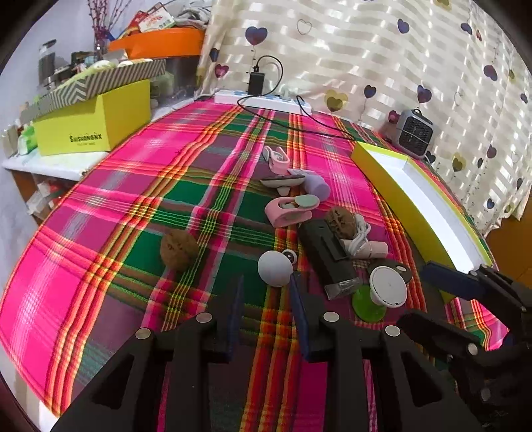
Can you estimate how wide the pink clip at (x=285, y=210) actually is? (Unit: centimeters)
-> 2.5 cm.
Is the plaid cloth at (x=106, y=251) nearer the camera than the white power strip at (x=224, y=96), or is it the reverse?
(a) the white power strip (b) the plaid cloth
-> (b)
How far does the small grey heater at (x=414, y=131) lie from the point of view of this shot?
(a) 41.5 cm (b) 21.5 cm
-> (a)
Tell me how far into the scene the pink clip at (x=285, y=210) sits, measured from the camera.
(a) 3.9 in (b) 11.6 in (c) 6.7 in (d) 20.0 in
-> (c)
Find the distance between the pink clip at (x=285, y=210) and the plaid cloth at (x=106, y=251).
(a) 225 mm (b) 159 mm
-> (b)
